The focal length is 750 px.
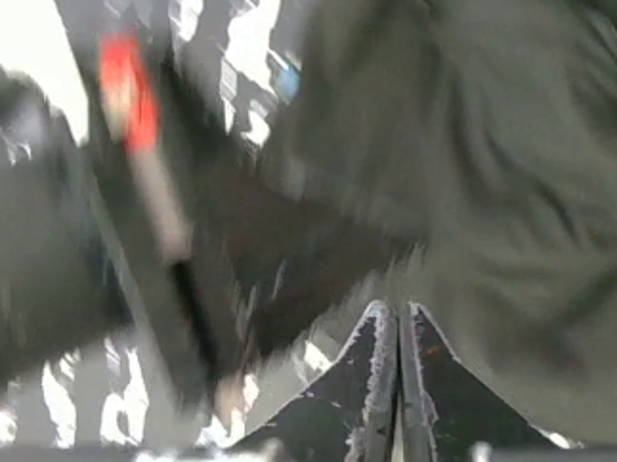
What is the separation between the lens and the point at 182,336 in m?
0.20

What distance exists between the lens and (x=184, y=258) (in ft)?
0.65

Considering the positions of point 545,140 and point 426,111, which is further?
point 426,111

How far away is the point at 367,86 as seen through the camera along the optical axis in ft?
1.12

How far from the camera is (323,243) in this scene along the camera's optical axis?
0.780 feet

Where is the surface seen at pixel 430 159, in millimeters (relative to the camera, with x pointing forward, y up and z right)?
(318, 31, 53)

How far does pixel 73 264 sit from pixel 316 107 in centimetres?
18.6

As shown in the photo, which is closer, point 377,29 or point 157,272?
point 157,272

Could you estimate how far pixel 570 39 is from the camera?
0.938 feet

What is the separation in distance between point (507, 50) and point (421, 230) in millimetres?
83

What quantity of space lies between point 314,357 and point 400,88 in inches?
5.01

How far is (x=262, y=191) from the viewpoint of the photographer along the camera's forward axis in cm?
22.0

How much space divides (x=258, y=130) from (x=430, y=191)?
10.4cm

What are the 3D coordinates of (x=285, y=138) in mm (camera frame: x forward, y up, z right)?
(367, 45, -10)

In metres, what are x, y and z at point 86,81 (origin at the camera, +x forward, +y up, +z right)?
(0.183, 0.035, -0.051)

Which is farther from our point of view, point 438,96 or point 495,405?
point 438,96

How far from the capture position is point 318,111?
35.7 cm

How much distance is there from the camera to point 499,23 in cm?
30.5

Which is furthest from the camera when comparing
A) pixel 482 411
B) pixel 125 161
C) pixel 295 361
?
pixel 295 361

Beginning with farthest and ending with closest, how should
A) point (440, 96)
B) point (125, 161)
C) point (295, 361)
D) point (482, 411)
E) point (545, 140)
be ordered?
point (295, 361) → point (440, 96) → point (545, 140) → point (125, 161) → point (482, 411)

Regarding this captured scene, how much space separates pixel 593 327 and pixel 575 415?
33mm

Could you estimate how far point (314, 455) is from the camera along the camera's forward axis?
0.08 meters

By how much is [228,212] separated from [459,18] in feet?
0.53
